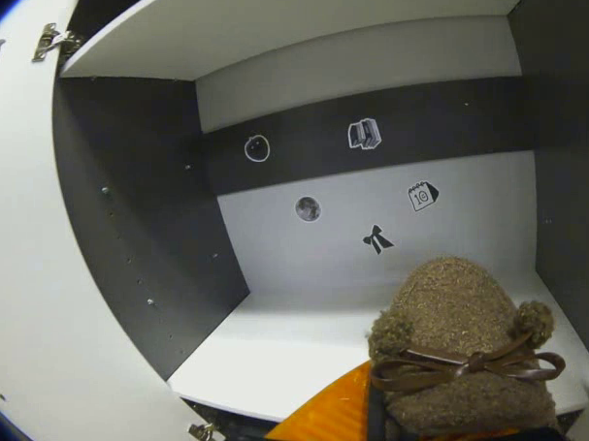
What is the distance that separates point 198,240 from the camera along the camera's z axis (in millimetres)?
479

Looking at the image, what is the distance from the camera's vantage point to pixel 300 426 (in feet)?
0.278

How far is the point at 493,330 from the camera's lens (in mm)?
104

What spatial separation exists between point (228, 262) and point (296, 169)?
22.1 cm

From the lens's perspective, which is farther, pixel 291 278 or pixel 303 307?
pixel 291 278

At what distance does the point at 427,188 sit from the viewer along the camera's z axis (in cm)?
40.1

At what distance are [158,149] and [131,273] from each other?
194 millimetres

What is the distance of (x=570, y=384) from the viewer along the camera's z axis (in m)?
0.159

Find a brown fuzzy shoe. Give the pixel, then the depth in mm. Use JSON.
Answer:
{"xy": [457, 332], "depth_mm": 109}

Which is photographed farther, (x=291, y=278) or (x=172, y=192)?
(x=291, y=278)

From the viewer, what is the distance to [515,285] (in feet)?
1.152

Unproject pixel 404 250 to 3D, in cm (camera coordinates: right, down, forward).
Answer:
(16.5, 5.3, 44.8)

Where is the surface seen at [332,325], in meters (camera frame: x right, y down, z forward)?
(0.046, 0.165, 0.408)

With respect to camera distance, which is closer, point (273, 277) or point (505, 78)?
point (505, 78)

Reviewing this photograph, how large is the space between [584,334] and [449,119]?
34.7 centimetres

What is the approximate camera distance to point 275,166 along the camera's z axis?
48.2 cm

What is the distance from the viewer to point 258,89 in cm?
44.8
